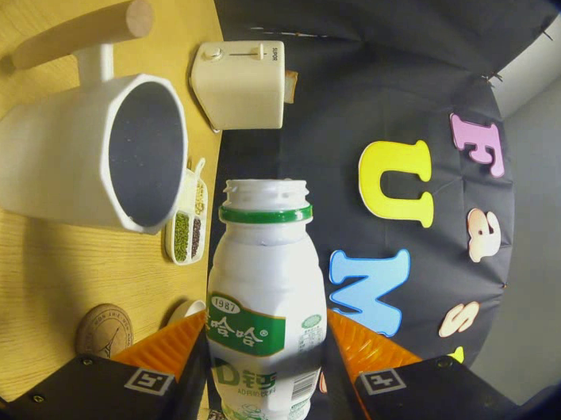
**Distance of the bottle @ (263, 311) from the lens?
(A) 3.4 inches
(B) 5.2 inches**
A

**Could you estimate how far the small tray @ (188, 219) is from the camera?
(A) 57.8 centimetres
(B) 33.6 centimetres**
B

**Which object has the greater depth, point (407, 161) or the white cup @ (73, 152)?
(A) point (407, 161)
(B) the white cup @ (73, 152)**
A

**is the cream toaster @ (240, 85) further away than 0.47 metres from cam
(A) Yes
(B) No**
B

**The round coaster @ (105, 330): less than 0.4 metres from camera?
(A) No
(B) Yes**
B

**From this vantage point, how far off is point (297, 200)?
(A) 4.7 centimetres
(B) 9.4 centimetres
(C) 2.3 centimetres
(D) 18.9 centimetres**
B

